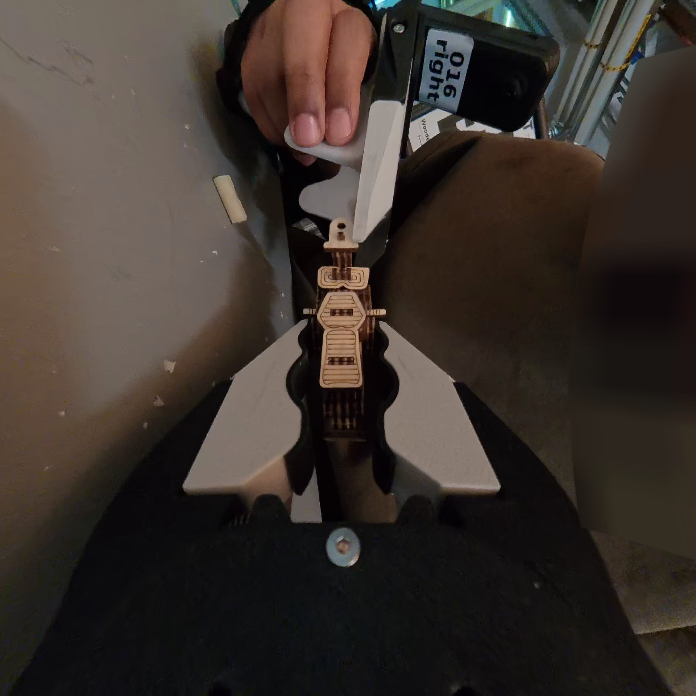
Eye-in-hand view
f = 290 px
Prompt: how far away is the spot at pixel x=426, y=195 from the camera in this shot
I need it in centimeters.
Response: The spot at pixel x=426, y=195 appears at a camera distance of 30.5 centimeters.

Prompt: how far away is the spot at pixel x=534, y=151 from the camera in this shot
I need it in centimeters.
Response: The spot at pixel x=534, y=151 appears at a camera distance of 25.2 centimeters.

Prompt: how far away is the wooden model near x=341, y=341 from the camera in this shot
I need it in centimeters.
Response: The wooden model near x=341, y=341 appears at a camera distance of 10.8 centimeters.

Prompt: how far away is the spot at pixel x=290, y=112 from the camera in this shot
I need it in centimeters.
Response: The spot at pixel x=290, y=112 appears at a camera distance of 14.6 centimeters.

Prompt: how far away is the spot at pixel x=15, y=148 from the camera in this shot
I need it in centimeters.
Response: The spot at pixel x=15, y=148 appears at a camera distance of 7.8 centimeters.

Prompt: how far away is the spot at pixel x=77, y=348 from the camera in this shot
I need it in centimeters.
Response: The spot at pixel x=77, y=348 appears at a camera distance of 7.9 centimeters.

